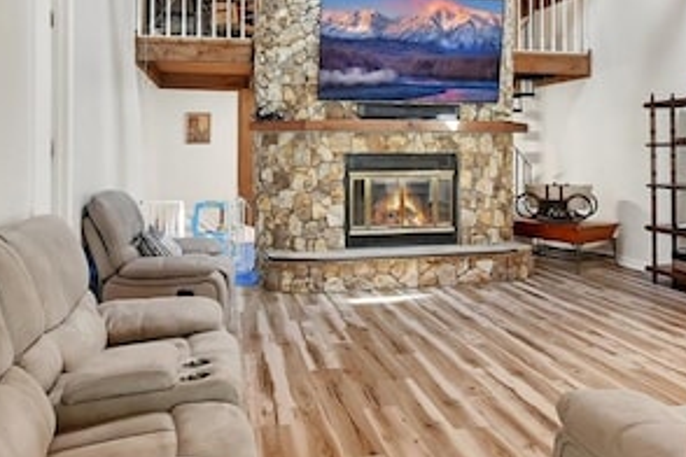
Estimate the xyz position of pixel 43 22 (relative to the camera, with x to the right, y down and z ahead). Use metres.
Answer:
(-1.64, -1.15, 4.31)

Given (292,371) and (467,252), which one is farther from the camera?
(467,252)

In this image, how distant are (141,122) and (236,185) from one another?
1.69 m

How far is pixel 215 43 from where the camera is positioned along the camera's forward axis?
24.7 ft

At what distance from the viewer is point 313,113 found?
7.17 metres

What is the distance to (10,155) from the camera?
10.7ft

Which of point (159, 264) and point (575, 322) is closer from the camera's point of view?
point (159, 264)

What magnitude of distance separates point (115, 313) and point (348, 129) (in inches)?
156

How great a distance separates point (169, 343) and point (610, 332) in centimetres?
334

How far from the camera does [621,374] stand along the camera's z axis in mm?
4213

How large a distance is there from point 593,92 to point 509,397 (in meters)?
5.73

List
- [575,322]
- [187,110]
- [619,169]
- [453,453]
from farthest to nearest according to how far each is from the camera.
[187,110], [619,169], [575,322], [453,453]

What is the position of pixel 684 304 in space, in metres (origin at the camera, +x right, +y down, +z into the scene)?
(2.83, 0.63, 5.99)

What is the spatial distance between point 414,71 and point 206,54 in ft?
6.87

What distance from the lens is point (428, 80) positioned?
23.6ft

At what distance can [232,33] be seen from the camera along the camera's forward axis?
27.6 ft

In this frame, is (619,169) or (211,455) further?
(619,169)

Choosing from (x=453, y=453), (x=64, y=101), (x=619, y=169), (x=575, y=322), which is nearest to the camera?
(x=453, y=453)

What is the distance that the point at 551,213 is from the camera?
8.30m

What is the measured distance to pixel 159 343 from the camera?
10.0 feet

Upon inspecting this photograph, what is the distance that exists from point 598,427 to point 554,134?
833cm

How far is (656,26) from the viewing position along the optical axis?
731 centimetres

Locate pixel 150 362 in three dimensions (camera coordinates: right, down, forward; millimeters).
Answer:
(-646, 454, 2676)
